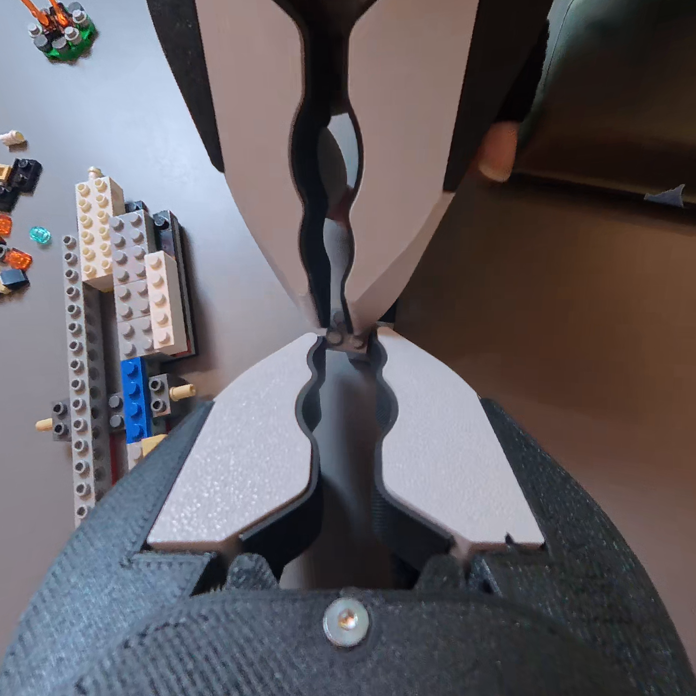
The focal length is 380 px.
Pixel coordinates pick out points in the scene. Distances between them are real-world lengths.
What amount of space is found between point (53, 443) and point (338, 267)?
0.142 metres

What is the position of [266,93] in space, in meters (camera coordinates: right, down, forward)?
(-0.020, -0.063, 0.097)

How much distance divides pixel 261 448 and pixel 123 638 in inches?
1.51

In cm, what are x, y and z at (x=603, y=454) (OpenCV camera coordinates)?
(9.3, 3.9, 13.5)

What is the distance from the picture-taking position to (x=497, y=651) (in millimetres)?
45

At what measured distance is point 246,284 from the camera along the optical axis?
0.550 feet

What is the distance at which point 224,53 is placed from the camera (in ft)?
0.313

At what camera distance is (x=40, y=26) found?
0.690 feet

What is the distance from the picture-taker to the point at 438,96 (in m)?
0.086

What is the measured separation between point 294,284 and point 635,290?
0.132 meters

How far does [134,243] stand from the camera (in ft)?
0.524

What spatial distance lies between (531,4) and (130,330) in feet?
0.499

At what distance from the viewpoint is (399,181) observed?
9.7 cm

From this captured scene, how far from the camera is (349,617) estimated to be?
1.98 inches

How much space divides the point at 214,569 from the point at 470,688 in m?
0.040

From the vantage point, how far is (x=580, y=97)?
6.22 inches

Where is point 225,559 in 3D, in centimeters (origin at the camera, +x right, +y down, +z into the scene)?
(-2.0, 3.5, 6.1)

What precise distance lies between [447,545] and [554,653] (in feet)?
0.066
